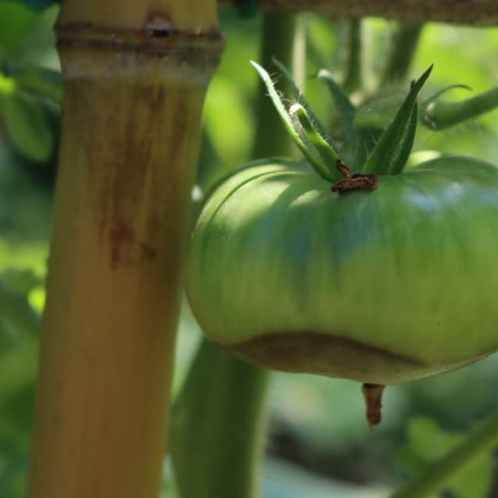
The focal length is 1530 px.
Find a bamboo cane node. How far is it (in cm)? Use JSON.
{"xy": [143, 38], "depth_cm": 30.9}
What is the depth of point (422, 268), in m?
0.28
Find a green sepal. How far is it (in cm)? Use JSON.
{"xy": [291, 128], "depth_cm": 28.3}
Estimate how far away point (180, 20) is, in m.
0.31
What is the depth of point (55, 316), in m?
0.31
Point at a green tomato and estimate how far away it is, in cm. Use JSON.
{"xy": [369, 269], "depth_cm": 27.8}
